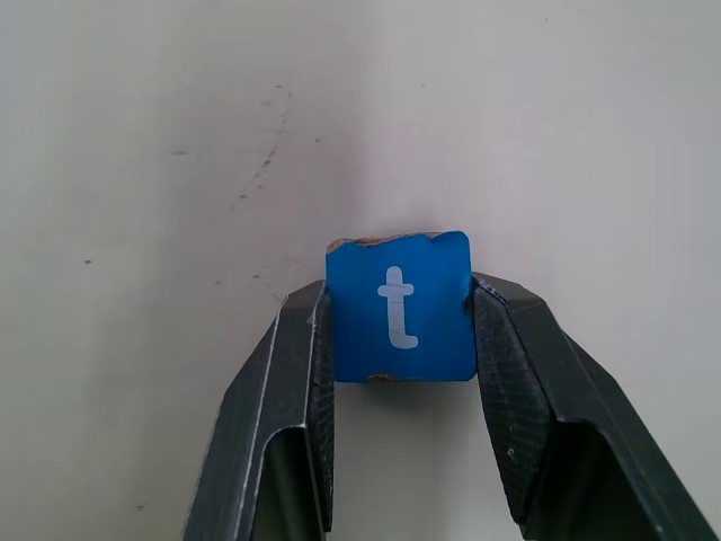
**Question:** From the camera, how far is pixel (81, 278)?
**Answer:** 4.1 inches

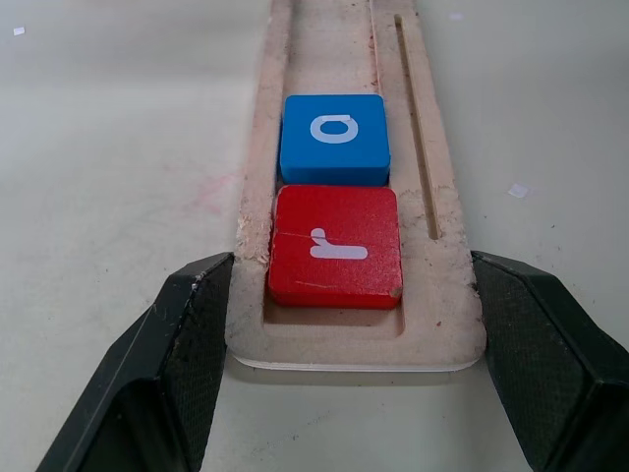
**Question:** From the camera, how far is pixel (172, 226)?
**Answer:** 4.4 inches

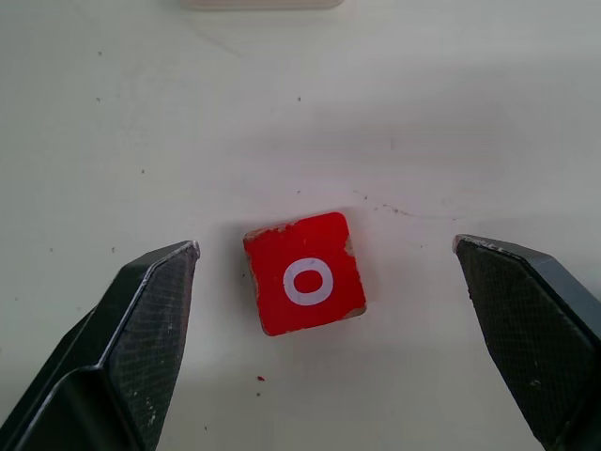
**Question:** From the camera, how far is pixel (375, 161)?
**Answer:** 5.0 inches

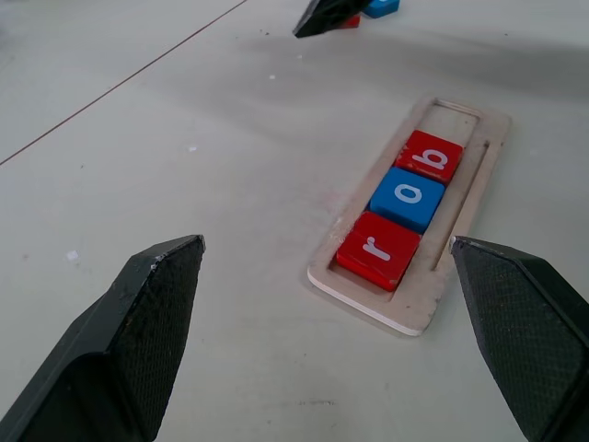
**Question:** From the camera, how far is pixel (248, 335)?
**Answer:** 6.3 inches

